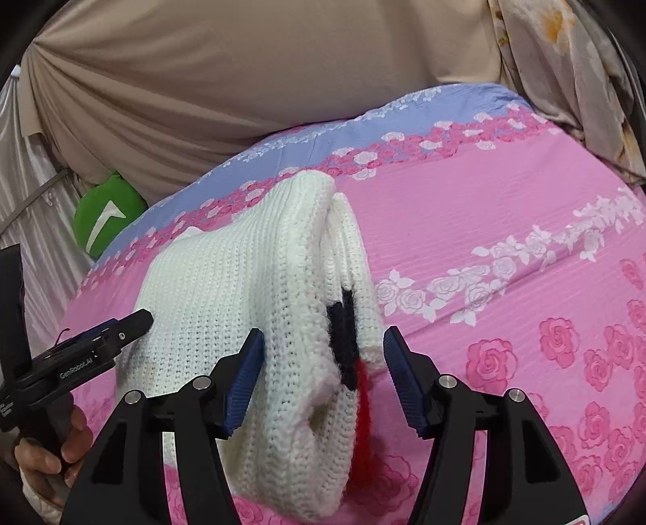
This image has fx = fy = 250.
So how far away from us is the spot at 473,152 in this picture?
In this image, the depth of the spot at 473,152 is roughly 25.4 centimetres.
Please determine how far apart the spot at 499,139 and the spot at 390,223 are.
distance from the spot at 499,139 to the spot at 390,223 is roughly 23.6 centimetres
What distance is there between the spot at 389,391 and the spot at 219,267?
From the spot at 389,391 to the spot at 219,267 it is 13.9 centimetres.
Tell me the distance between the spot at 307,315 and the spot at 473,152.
The actual distance between the spot at 307,315 and the spot at 473,152 is close to 30.4 centimetres.
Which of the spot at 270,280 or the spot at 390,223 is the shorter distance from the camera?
Comparing the spot at 270,280 with the spot at 390,223, the nearer to the camera is the spot at 270,280.
